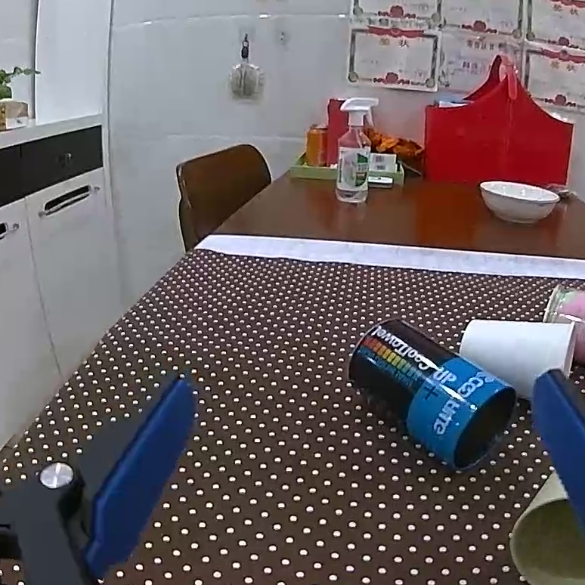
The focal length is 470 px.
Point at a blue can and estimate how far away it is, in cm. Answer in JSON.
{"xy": [455, 410], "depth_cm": 26.7}
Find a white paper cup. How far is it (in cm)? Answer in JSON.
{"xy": [518, 352], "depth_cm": 33.8}
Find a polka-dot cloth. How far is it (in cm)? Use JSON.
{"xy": [312, 574], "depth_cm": 20.2}
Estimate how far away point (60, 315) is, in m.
1.229
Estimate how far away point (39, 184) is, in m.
1.095
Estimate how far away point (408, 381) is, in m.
0.296
